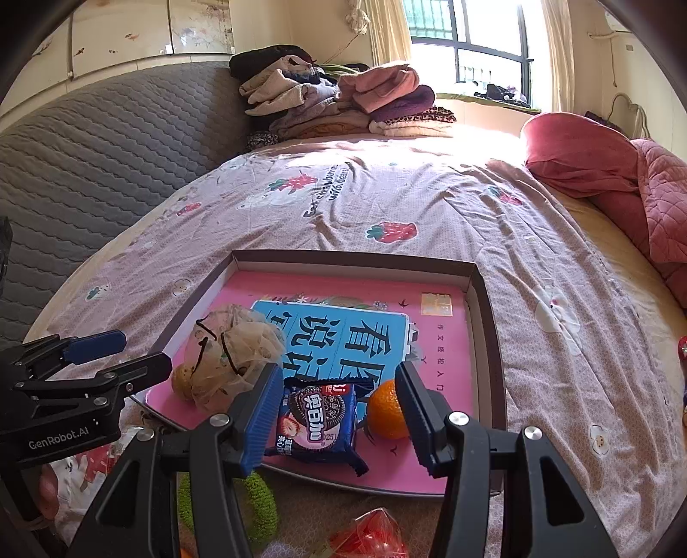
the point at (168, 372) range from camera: 13.9 cm
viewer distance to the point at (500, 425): 13.6 cm
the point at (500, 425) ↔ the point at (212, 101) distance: 140.0 cm
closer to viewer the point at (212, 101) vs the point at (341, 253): the point at (341, 253)
